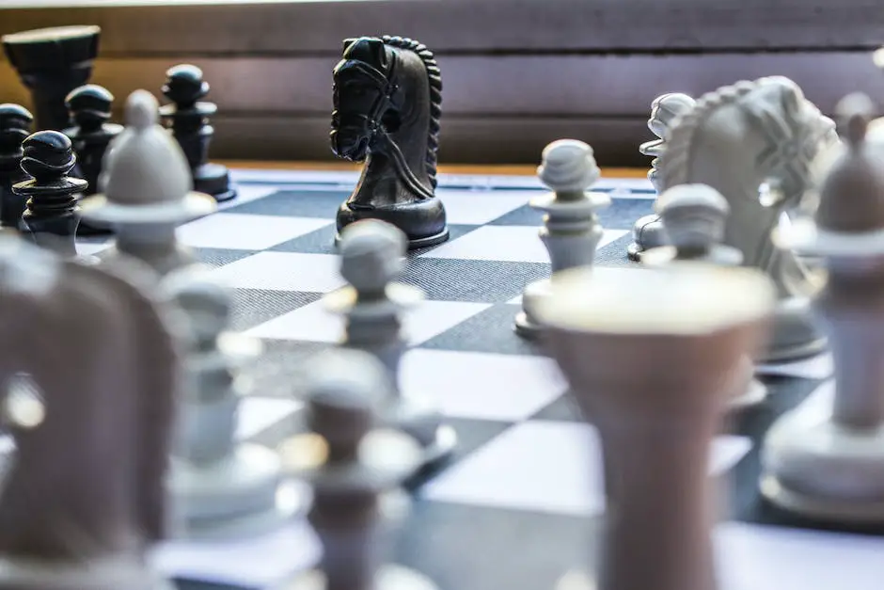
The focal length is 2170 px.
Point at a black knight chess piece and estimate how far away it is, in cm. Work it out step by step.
Pixel: (391, 134)
Edge pixels: (378, 38), (410, 247)
Size in the image = √((410 - 378)² + (247 - 38)²) = 211 px
True size ≈ 6.5 cm
Depth = focal length · true size / size in the image = 2170 · 6.5 / 211 = 66.8 cm
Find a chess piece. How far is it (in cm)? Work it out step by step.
Pixel: (758, 186)
Edge pixels: (733, 85), (800, 356)
Size in the image = √((800 - 733)² + (356 - 85)²) = 279 px
True size ≈ 6.7 cm
Depth = focal length · true size / size in the image = 2170 · 6.7 / 279 = 52.1 cm
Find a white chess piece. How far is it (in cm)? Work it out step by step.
Pixel: (564, 220)
Edge pixels: (534, 335), (581, 141)
Size in the image = √((581 - 534)² + (335 - 141)²) = 200 px
True size ≈ 5.0 cm
Depth = focal length · true size / size in the image = 2170 · 5.0 / 200 = 54.2 cm
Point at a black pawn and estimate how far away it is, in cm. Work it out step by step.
Pixel: (90, 138)
Edge pixels: (90, 84), (90, 234)
Size in the image = 234 - 84 = 150 px
True size ≈ 5.1 cm
Depth = focal length · true size / size in the image = 2170 · 5.1 / 150 = 73.8 cm
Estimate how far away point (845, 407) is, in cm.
44.0
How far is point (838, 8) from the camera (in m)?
0.805
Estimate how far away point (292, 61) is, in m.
0.909
